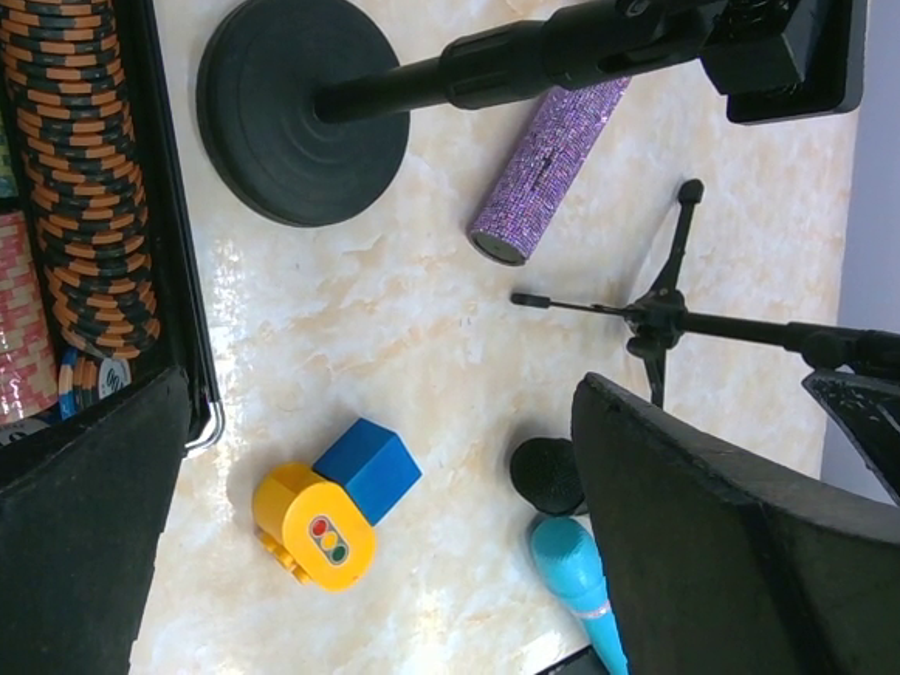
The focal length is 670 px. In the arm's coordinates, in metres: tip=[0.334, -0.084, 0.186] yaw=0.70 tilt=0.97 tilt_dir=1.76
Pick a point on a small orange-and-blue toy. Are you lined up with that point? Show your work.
Small orange-and-blue toy: at (322, 503)
Spot straight below the gripper: (162, 331)
Error right in the image: about 0.076 m
Error up in the image: about -0.087 m
Image right, in the arm's axes = (cos(yaw), sin(yaw)) = (cos(0.70), sin(0.70)) = (0.765, 0.644)
Image up, in the arm's axes = (-sin(yaw), cos(yaw)) = (-0.644, 0.765)
Move = error right * image right + error up * image up = 0.076 * (0.765, 0.644) + (-0.087) * (-0.644, 0.765) = (0.114, -0.018) m
Target = tip + move = (0.334, -0.084) + (0.114, -0.018) = (0.448, -0.102) m
Distance to move = sqrt(0.114^2 + (-0.018)^2) = 0.115 m
Lined up (within 0.02 m)? 0.115 >= 0.02, so no
